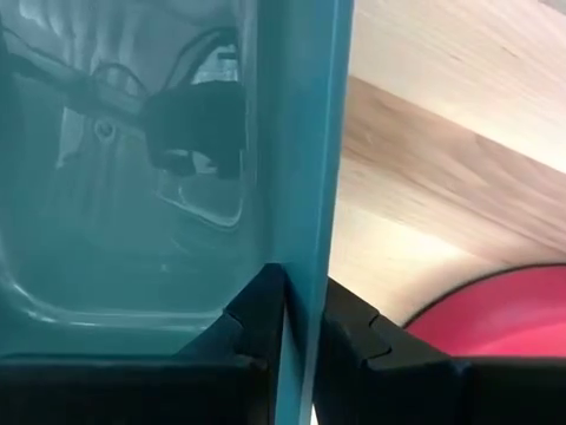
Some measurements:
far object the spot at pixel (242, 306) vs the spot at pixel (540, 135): the spot at pixel (540, 135)
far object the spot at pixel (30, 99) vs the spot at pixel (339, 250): the spot at pixel (339, 250)
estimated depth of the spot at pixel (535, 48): 5.3 inches
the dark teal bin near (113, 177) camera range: 5.6 inches
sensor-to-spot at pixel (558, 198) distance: 6.1 inches
